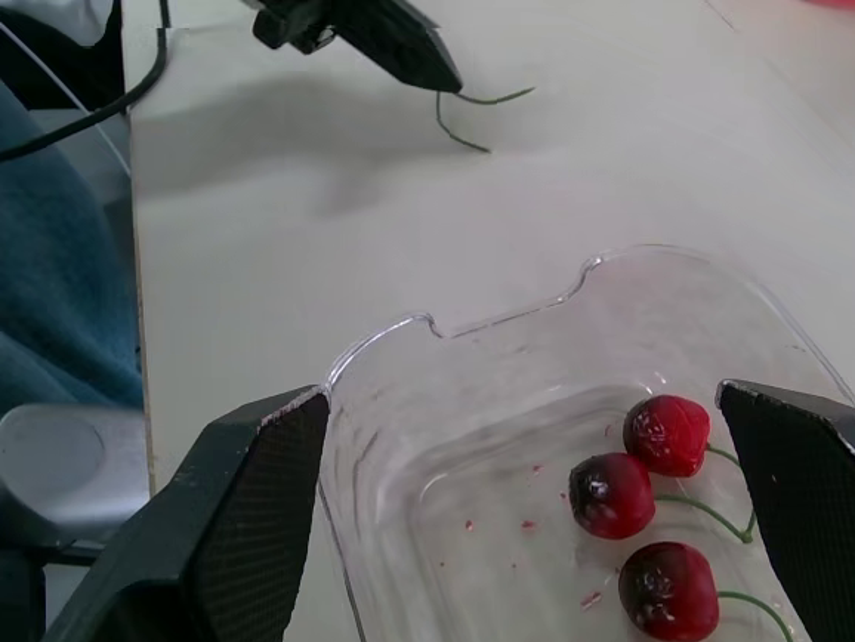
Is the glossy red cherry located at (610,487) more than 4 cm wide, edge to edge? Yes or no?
no
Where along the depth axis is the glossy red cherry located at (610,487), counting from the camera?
~20.4 cm
